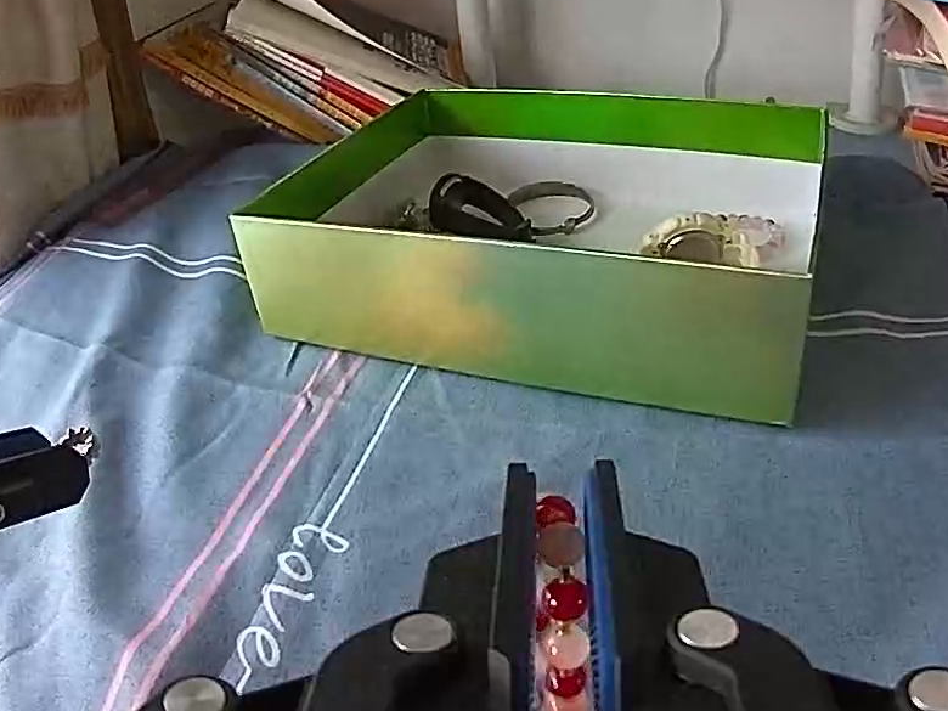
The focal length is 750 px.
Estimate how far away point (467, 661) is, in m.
0.077
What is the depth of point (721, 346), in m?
0.287
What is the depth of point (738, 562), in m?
0.244
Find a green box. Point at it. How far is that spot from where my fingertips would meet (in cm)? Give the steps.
Where the fingertips would meet: at (570, 501), depth ≈ 12.9 cm
Green box: at (619, 325), depth ≈ 29.8 cm
Ahead = object depth − fingertip depth = 29.8 − 12.9 = 16.9 cm
Right of the fingertips ≈ 2.1 cm
Down from the fingertips ≈ -2.5 cm
Distance = √(ahead² + right² + down²) = √(16.9² + 2.1² + (-2.5)²) = 17.2 cm
